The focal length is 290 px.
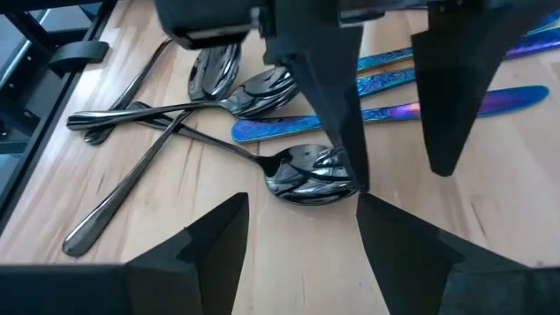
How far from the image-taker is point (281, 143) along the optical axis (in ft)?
0.68

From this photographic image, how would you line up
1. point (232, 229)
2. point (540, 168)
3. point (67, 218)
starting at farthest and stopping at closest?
point (67, 218)
point (540, 168)
point (232, 229)

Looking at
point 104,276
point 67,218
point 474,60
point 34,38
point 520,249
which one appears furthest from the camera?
point 34,38

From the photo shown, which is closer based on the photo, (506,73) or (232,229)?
(232,229)

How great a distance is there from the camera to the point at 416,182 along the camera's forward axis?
181 millimetres

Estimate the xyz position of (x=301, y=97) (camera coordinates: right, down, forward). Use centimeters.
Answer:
(1.7, -4.7, 22.5)

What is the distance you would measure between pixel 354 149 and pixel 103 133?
206mm

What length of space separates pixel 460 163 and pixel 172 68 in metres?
0.25

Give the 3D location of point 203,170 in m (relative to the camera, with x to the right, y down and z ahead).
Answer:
(-0.055, 0.009, 0.206)

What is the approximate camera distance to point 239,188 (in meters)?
0.20

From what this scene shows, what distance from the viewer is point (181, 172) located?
0.21 m

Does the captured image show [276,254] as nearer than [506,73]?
Yes

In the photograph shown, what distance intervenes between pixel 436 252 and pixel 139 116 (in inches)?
9.28

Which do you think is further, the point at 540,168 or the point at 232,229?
the point at 540,168

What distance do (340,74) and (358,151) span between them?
3.9 centimetres

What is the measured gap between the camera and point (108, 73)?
27.4cm

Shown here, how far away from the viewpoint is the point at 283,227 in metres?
0.18

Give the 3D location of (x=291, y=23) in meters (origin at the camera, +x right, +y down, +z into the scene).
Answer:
(0.004, -0.046, 0.098)

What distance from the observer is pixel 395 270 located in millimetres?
81

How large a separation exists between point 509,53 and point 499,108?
2.23 inches

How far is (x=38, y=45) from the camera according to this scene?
1.68 m

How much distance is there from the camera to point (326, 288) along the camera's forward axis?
15.8 centimetres

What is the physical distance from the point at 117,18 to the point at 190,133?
0.20 metres
